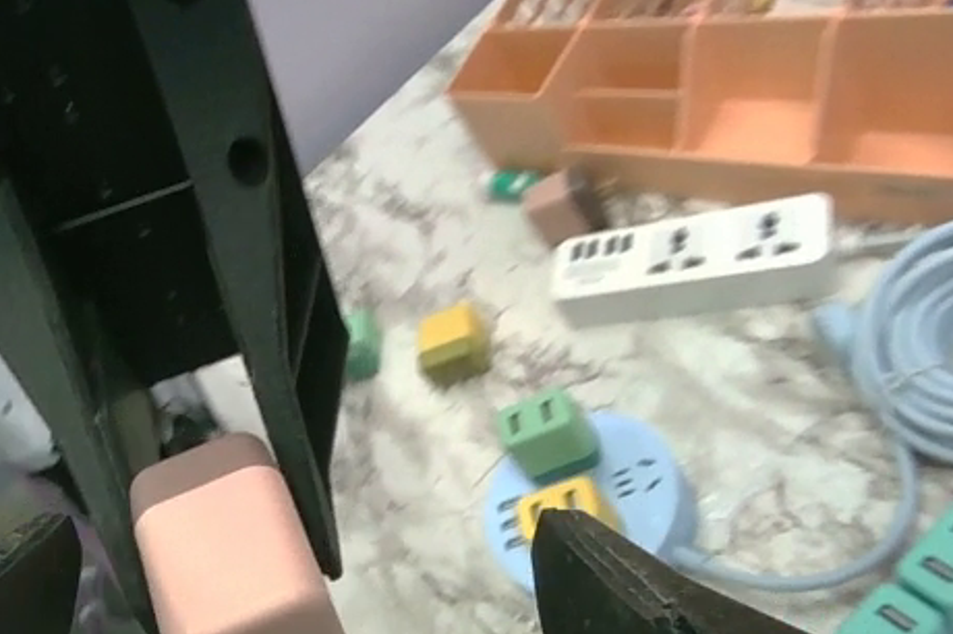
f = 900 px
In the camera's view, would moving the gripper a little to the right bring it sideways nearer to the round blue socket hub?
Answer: yes
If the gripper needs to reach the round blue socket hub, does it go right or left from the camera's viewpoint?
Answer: right
